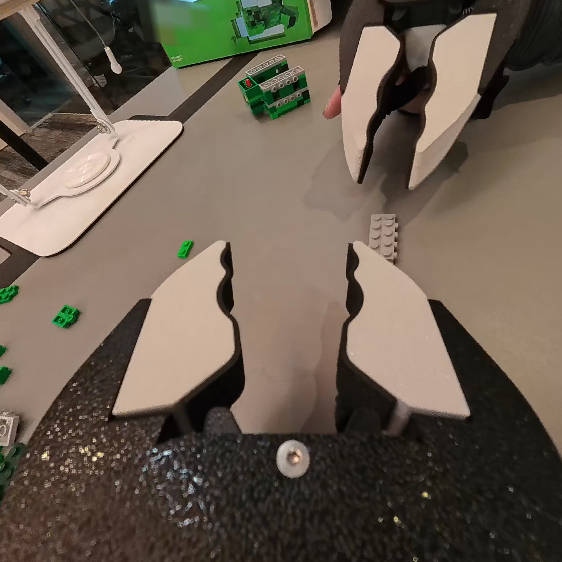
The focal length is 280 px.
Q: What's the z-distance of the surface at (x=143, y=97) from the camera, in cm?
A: 46.0 centimetres
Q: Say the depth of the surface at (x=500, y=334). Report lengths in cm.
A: 13.8 centimetres
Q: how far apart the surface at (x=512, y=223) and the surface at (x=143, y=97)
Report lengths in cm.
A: 54.8 centimetres
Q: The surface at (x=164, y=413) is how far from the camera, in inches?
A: 2.5 inches
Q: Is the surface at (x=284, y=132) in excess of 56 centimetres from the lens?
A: No
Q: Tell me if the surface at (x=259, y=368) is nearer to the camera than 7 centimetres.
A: No
